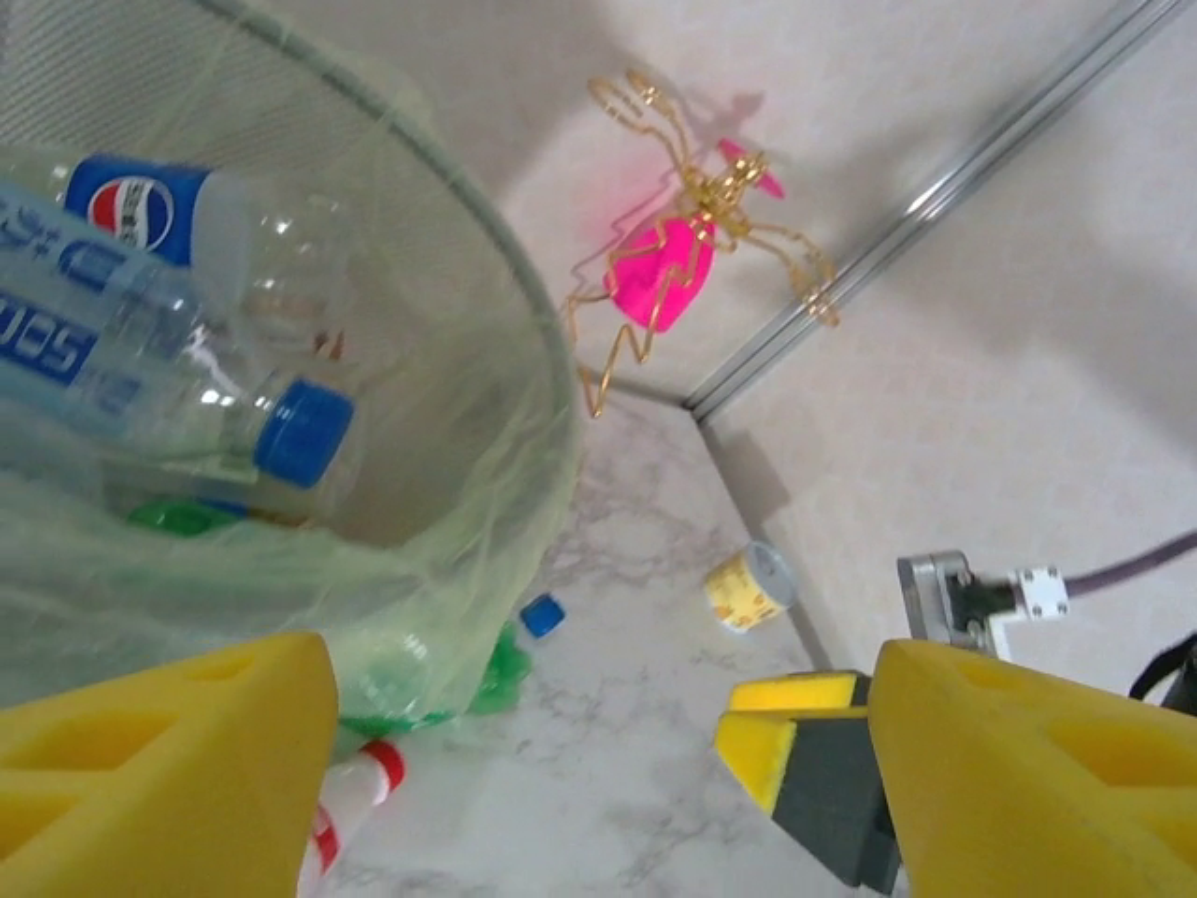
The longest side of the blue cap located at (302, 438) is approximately 1.2 in.
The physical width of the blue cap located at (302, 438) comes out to 0.9 in.
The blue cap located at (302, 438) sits 8.9 in from the camera.
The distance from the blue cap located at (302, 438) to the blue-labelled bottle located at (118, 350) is 2.2 in.
